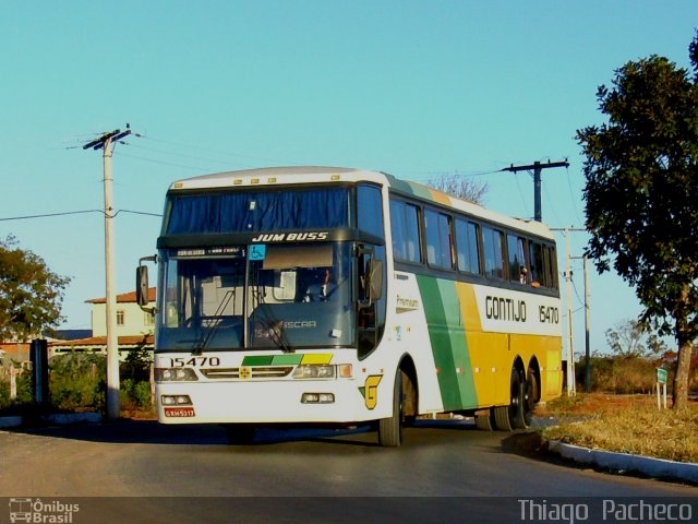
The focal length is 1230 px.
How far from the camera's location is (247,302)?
53.0 feet

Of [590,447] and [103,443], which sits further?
[103,443]

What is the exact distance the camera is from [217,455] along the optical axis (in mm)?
16562

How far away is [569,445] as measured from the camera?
1608 centimetres

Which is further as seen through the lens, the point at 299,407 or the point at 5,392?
the point at 5,392

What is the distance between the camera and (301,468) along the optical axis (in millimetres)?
14562

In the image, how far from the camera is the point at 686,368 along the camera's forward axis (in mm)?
26781

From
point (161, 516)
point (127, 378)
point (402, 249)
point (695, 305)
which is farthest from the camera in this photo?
point (127, 378)

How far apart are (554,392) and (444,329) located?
25.2 ft

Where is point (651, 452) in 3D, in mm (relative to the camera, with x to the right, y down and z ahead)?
(3633, 2285, 14719)

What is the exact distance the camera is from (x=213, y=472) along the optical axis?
14.3 meters

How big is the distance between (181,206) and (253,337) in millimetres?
2345

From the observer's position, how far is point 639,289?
2542 cm

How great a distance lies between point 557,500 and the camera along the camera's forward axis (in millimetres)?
11789

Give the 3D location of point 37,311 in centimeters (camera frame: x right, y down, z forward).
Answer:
(-1874, 299, 7381)

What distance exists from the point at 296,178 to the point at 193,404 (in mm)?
3370

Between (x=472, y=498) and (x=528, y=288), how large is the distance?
43.6 feet

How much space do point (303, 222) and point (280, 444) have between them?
3.91m

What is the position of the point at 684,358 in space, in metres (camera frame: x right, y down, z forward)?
(7.36, 2.12, 26.92)

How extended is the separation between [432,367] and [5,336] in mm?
58277

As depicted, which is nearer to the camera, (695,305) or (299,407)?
(299,407)

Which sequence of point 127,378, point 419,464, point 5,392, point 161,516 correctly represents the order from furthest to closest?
point 127,378
point 5,392
point 419,464
point 161,516

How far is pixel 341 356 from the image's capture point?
1595cm
